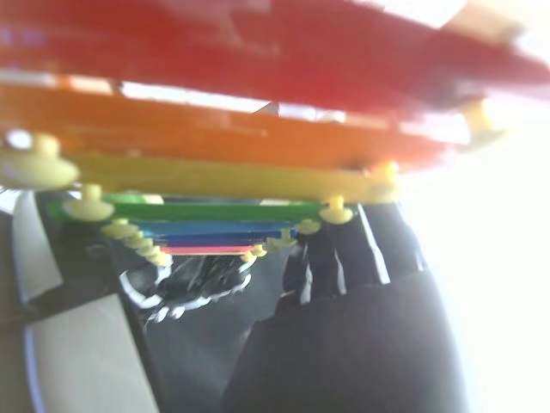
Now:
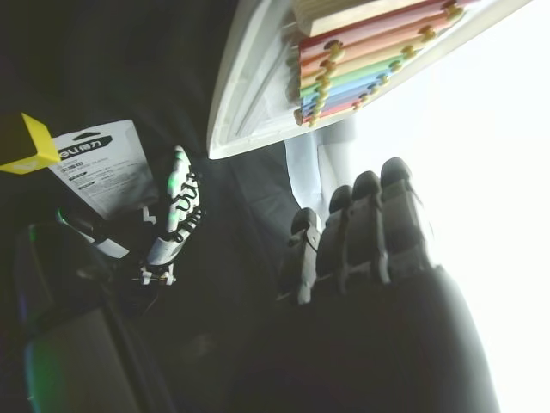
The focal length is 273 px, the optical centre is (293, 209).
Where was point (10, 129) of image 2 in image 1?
out of view
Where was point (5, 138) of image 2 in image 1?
out of view
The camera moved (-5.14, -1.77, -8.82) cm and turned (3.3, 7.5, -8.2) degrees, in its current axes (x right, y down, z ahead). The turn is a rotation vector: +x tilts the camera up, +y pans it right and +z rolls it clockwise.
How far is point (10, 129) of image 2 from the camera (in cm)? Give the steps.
In image 1: out of view, so can't triangulate
Depth by eye: about 14.7 cm
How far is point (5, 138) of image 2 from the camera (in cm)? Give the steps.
In image 1: out of view, so can't triangulate
Depth by eye: about 14.7 cm
